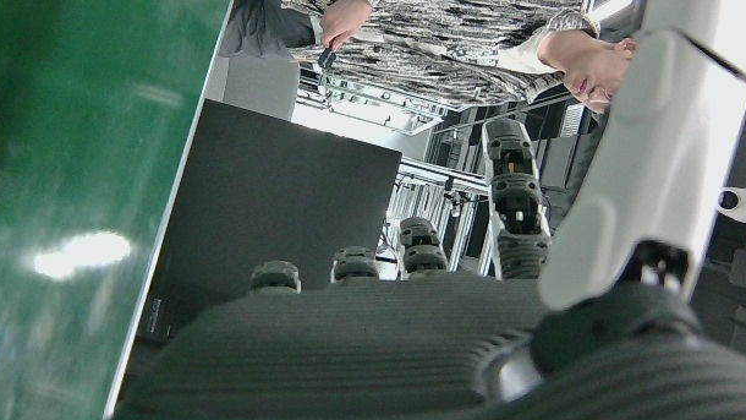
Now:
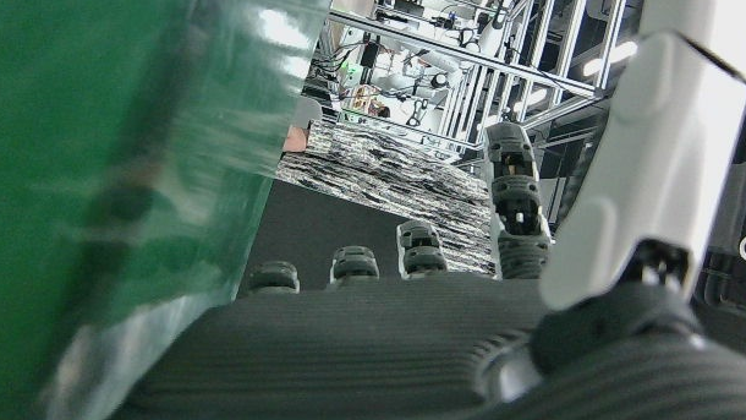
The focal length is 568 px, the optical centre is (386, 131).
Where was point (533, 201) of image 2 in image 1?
on the gripper
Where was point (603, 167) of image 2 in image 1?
on the gripper
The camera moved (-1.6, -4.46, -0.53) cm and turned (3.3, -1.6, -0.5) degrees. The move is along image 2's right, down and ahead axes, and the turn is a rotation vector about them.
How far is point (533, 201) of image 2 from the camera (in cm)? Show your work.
Same point in image 1: it moves with the camera, so can't triangulate
Estimated depth ~ 21.7 cm
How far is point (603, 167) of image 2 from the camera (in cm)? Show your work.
Same point in image 1: it moves with the camera, so can't triangulate
Estimated depth ~ 8.2 cm
